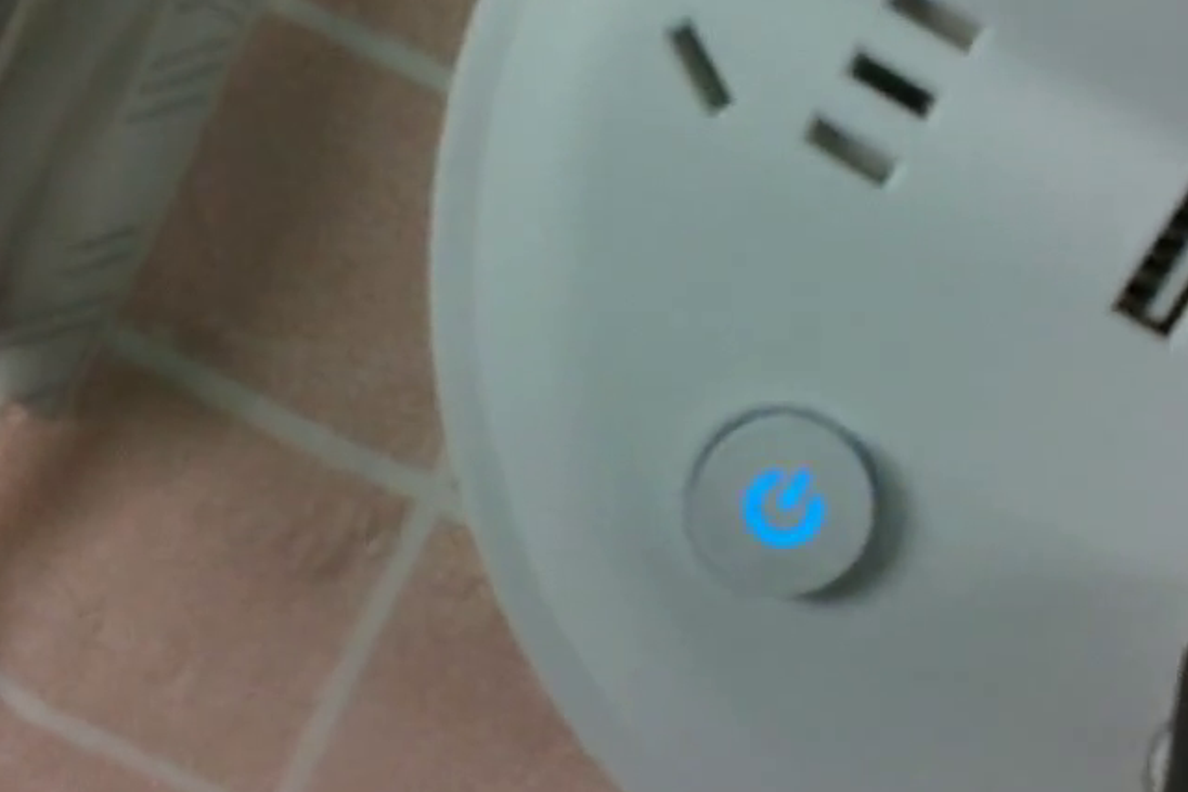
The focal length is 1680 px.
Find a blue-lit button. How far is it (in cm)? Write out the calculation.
Position in the image: (778, 507)
Edges: (687, 502), (875, 502)
Apparent span = 875 - 687 = 188 px
Real span: about 1.5 cm
Distance = focal length * real span / apparent span = 1680 * 1.5 / 188 = 13.4 cm
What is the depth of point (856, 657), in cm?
14.0
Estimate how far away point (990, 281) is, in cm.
13.8
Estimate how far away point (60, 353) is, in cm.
17.8
